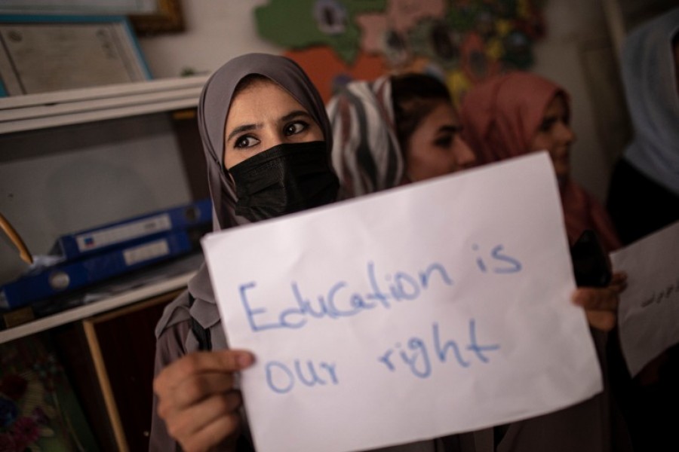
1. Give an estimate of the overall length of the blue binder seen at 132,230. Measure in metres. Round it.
0.26 m
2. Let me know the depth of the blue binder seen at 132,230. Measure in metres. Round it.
0.86 m
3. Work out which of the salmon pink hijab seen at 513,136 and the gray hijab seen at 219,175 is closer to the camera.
The gray hijab
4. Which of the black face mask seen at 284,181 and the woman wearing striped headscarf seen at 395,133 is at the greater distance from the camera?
The woman wearing striped headscarf
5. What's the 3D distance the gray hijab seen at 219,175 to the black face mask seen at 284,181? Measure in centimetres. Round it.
12 cm
